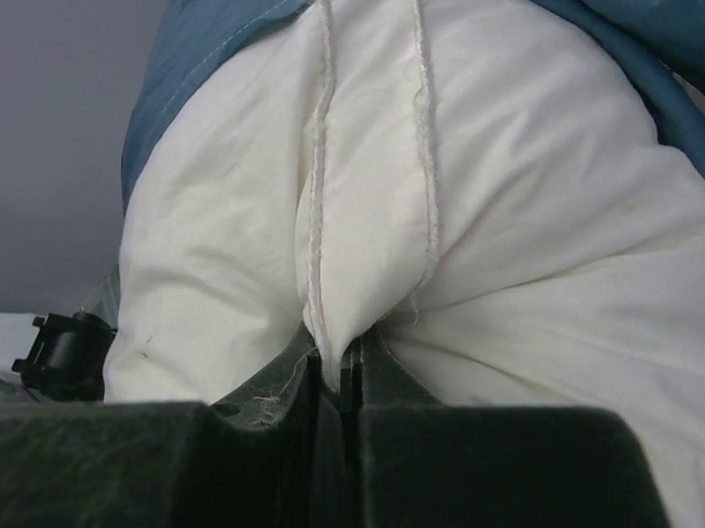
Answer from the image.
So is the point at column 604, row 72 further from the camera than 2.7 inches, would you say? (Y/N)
Y.
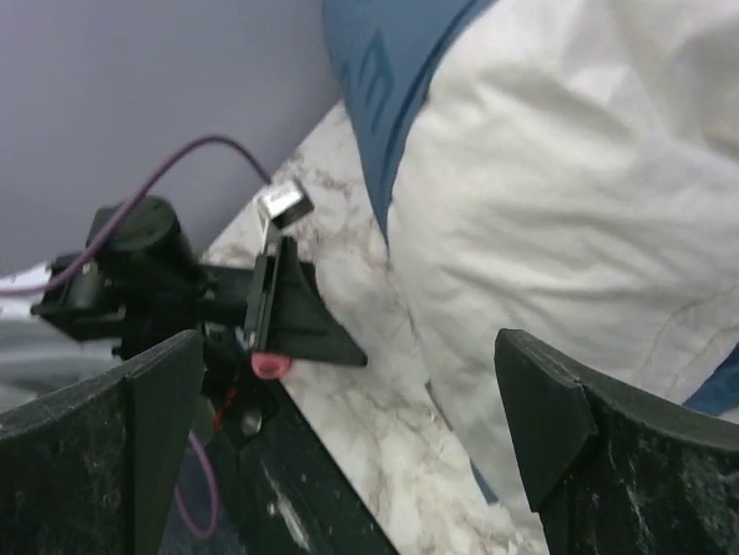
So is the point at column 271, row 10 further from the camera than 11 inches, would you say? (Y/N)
Y.
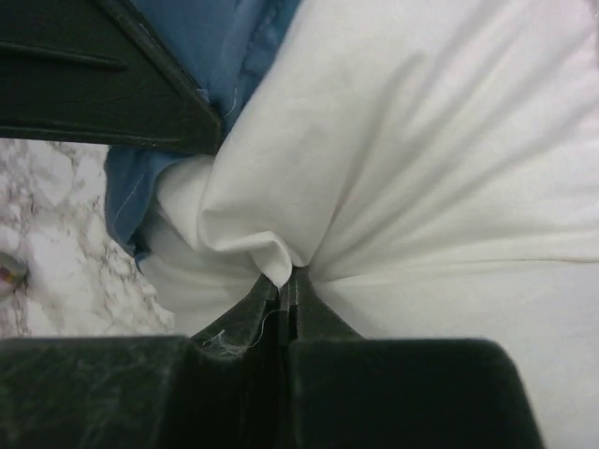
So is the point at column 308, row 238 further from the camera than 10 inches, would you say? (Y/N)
N.
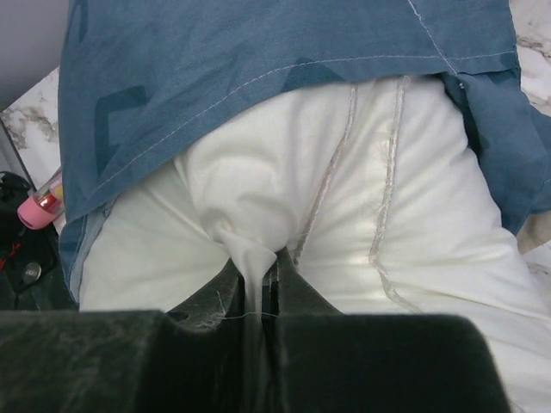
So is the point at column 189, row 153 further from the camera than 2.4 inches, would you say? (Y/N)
Y.
